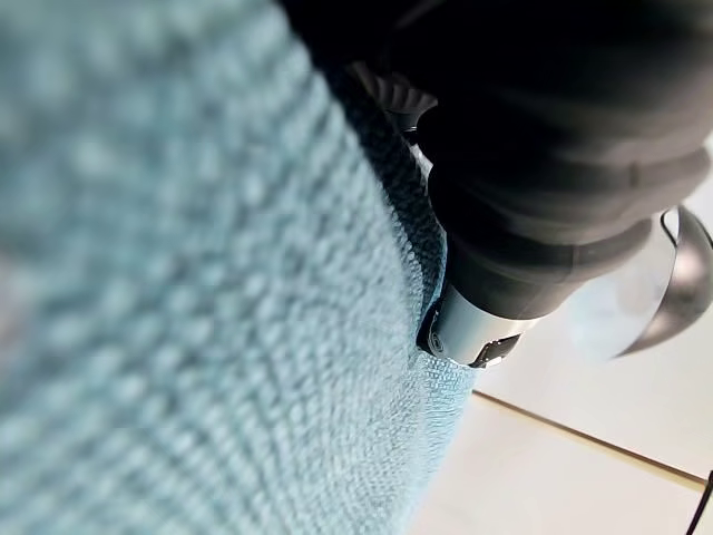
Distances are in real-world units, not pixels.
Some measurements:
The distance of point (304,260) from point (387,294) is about four centimetres.
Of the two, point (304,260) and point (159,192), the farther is point (304,260).
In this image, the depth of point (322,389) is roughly ten centimetres.
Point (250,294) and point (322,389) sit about five centimetres from each other.
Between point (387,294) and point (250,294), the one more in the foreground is point (250,294).
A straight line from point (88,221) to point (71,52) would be two centimetres long.
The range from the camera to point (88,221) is four centimetres.
